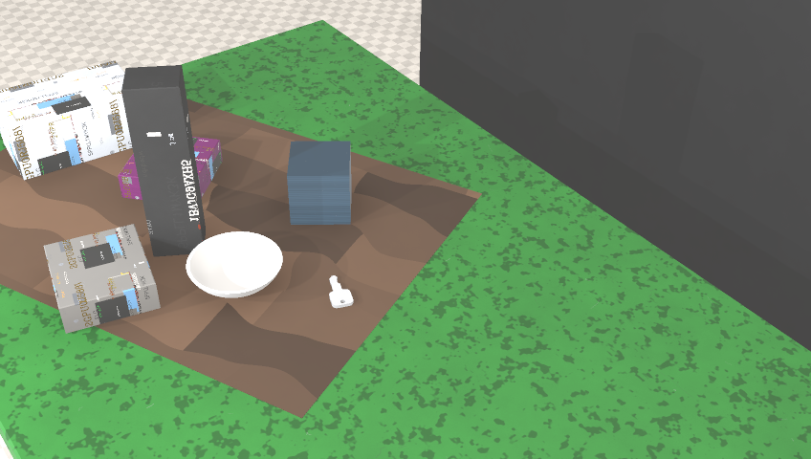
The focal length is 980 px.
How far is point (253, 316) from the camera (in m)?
0.802
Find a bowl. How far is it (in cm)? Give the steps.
Position in the image: (234, 264)
Edge pixels: (186, 271), (282, 257)
Size in the image = sqrt((282 - 186)**2 + (271 - 257)**2) = 97 px
Actual size ~ 8.0 cm
Depth = focal length * actual size / size in the image = 980 * 8.0 / 97 = 80.8 cm
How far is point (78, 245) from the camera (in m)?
0.826
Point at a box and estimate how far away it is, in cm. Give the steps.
Position in the image: (101, 277)
Edge pixels: (54, 289), (148, 266)
Size in the image = sqrt((148 - 54)**2 + (289 - 266)**2) = 97 px
Actual size ~ 7.6 cm
Depth = focal length * actual size / size in the image = 980 * 7.6 / 97 = 76.8 cm
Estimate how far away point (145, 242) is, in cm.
87.5
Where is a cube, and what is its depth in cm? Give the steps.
Position in the image: (319, 183)
Edge pixels: (319, 142), (319, 224)
Size in the image = 224 - 142 = 82 px
Actual size ~ 7.6 cm
Depth = focal length * actual size / size in the image = 980 * 7.6 / 82 = 90.8 cm
